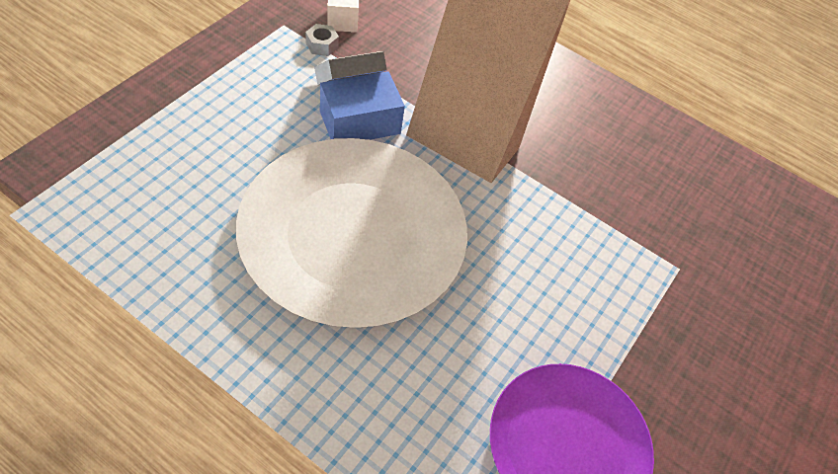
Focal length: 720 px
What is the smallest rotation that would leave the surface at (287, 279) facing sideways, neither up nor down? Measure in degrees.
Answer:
71 degrees.
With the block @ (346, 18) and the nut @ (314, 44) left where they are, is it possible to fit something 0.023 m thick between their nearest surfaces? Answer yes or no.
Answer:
No.
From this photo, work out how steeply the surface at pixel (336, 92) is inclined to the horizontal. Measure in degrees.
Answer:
0 degrees.
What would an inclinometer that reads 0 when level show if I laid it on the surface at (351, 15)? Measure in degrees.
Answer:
90 degrees.
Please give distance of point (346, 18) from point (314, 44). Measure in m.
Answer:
0.055 m.
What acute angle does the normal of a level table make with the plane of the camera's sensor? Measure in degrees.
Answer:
55 degrees.
